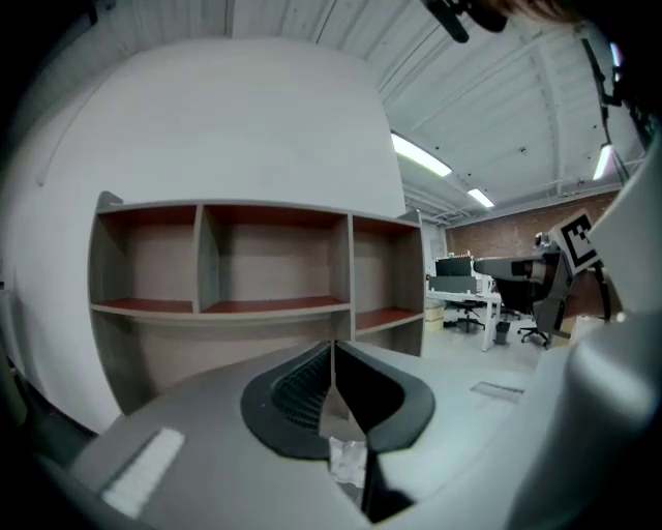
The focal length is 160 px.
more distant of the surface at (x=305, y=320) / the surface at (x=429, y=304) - The surface at (x=429, y=304)
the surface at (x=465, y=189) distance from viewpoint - 7.8 ft
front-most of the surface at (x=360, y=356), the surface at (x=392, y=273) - The surface at (x=360, y=356)
